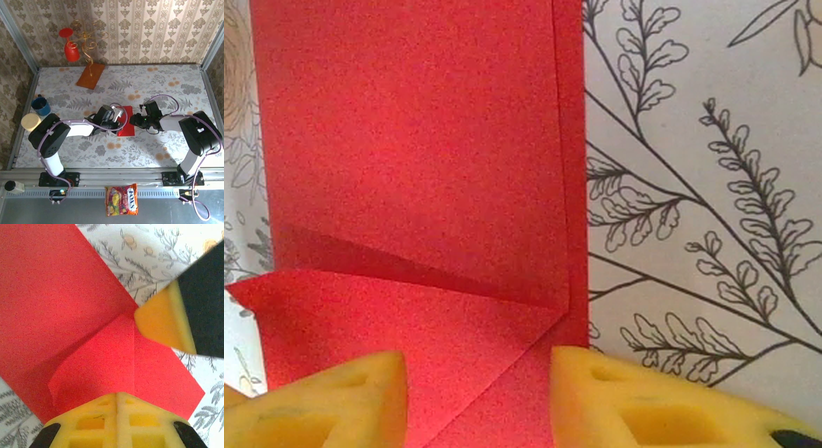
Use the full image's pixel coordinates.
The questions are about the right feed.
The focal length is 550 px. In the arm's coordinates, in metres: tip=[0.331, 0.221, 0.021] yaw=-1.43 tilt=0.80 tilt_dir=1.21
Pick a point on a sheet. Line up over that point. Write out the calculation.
Sheet: at (399, 45)
Where the gripper would land: (515, 359)
Offset right in the picture ≈ -0.028 m
Offset up in the picture ≈ 0.060 m
Picture right, in the arm's axes = (cos(yaw), sin(yaw)) = (cos(-1.43), sin(-1.43)) = (0.140, -0.990)
Picture up, in the arm's axes = (-sin(yaw), cos(yaw)) = (0.990, 0.140)
Move = offset right · picture right + offset up · picture up = -0.028 · (0.140, -0.990) + 0.060 · (0.990, 0.140) = (0.055, 0.036) m
Target = tip + move = (0.331, 0.221) + (0.055, 0.036) = (0.386, 0.257) m
Distance to move = √(0.055² + 0.036²) = 0.066 m
Lined up before the move (within 0.02 m)? 0.066 ≥ 0.02, so no
